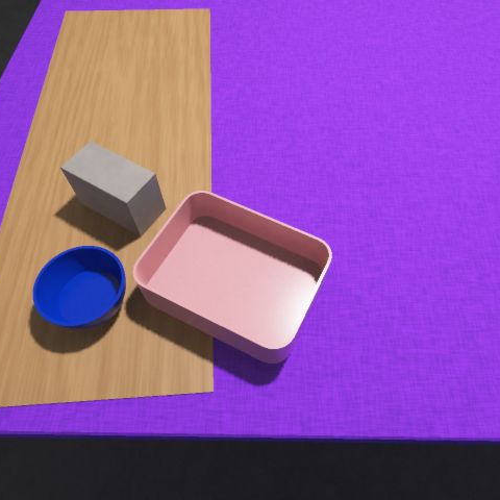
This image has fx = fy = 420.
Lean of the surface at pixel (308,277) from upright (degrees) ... 90
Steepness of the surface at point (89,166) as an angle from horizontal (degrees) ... 0
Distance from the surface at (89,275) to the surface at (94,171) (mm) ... 100
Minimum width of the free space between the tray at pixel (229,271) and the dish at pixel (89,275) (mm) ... 9
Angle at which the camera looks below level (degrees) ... 59
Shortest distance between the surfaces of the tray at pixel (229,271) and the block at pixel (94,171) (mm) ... 33
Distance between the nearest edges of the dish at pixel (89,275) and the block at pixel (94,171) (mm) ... 39
